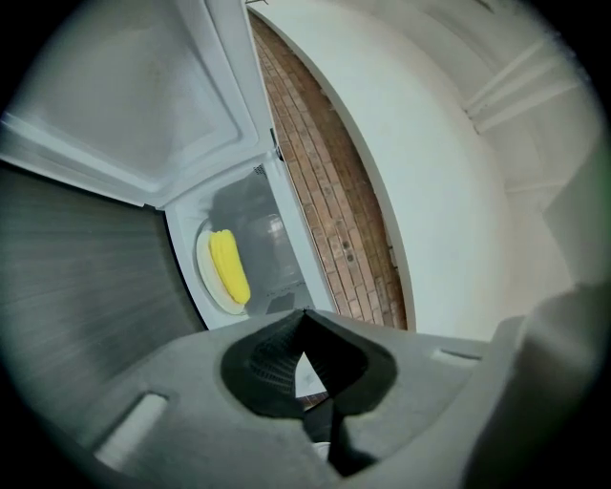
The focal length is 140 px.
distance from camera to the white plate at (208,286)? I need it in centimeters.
~23.3 cm

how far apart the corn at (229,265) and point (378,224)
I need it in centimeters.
~70.5 cm

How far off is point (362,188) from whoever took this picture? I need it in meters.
~0.689 m

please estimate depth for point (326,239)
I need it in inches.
~27.6 in

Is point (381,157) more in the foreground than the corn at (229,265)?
no

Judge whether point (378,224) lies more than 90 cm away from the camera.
no

